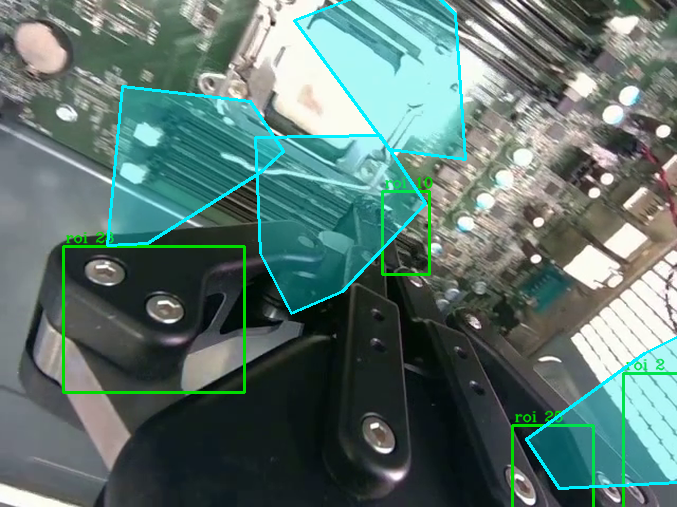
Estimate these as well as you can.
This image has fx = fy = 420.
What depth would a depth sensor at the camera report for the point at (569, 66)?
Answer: Relative to the camera, the point at (569, 66) sits at a depth of 17.3 centimetres.
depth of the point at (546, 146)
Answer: As far as I can tell, the point at (546, 146) is 19.9 centimetres from the camera.
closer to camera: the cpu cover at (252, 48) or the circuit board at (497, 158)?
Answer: Looking at the cpu cover at (252, 48) and the circuit board at (497, 158), what sits nearer the lens is the cpu cover.
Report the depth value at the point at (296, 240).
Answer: The camera sees the point at (296, 240) at a depth of 11.0 centimetres.
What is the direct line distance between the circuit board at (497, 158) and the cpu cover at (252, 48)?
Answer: The circuit board at (497, 158) and the cpu cover at (252, 48) sit about 12.3 centimetres from each other.
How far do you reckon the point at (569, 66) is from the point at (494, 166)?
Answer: The point at (494, 166) lies at a distance from the point at (569, 66) of about 5.1 centimetres.
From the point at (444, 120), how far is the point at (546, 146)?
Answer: The straight-line distance between the point at (444, 120) and the point at (546, 146) is 5.1 centimetres.
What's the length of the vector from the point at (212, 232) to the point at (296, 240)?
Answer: As the crow flies, the point at (212, 232) to the point at (296, 240) is 2.3 centimetres.
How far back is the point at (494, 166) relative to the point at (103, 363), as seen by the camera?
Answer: The distance from the camera to the point at (494, 166) exceeds that to the point at (103, 363) by 13.7 centimetres.
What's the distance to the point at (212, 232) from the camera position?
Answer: From the lens, the point at (212, 232) is about 9.4 centimetres away.
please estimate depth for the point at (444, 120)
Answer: As far as I can tell, the point at (444, 120) is 19.4 centimetres from the camera.
